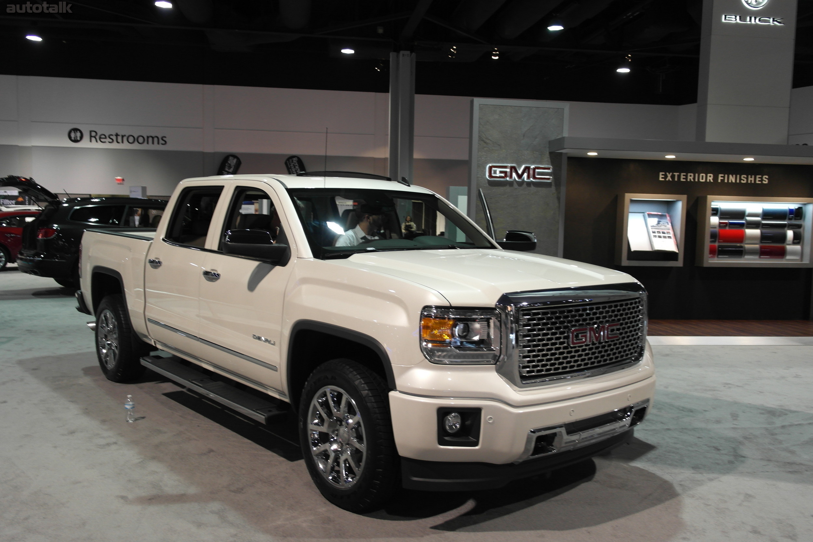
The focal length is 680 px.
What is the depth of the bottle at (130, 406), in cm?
512.8
